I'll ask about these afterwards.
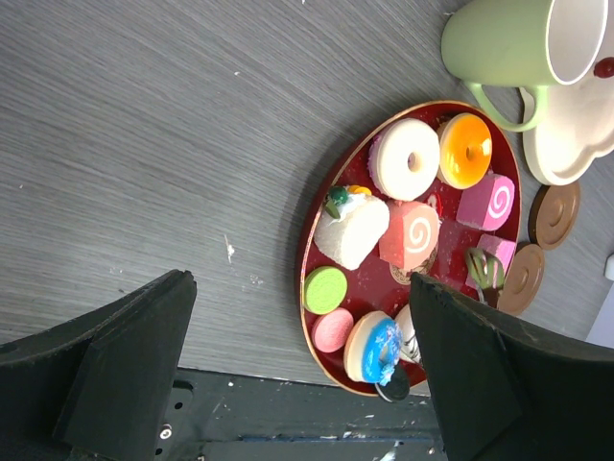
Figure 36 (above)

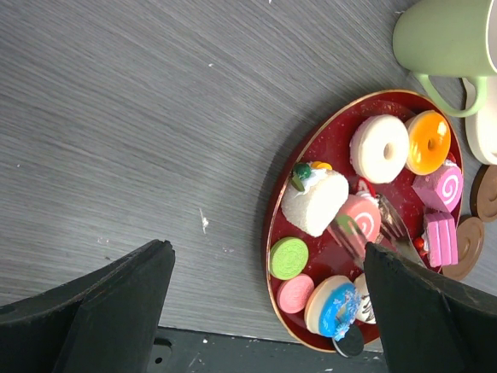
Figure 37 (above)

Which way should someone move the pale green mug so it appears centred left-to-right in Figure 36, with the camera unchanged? left
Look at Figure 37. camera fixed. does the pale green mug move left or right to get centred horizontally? left
